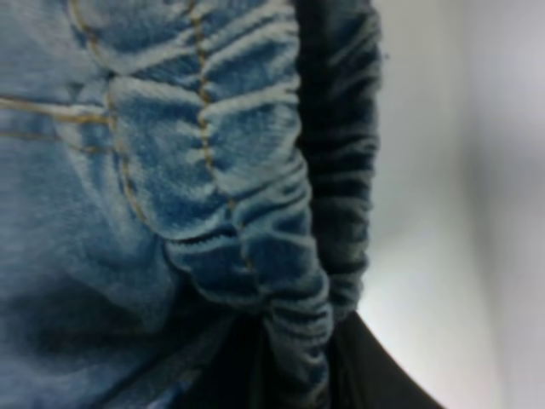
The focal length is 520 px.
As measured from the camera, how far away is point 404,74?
0.738 feet

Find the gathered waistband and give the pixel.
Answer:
[247,152]

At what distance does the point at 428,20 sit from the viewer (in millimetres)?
223

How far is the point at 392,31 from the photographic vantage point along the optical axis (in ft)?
0.714

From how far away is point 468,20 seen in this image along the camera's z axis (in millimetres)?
216
